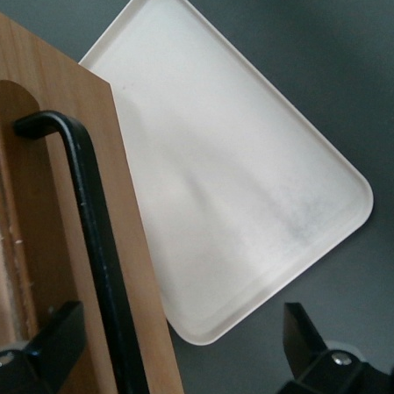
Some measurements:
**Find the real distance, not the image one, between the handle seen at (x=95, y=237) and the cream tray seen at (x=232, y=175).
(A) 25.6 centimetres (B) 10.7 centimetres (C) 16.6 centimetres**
A

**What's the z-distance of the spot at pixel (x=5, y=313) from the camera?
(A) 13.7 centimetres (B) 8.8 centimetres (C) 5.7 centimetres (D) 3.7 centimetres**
A

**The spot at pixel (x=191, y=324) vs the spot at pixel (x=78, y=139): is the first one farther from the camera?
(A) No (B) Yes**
B

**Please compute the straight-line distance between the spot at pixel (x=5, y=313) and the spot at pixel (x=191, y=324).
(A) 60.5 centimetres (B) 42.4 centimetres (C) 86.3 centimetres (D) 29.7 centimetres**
D

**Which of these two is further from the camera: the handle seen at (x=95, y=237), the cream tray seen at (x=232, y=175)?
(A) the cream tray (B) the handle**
A

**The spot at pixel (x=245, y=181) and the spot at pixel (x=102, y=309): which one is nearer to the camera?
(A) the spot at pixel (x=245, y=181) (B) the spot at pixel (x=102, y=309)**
B

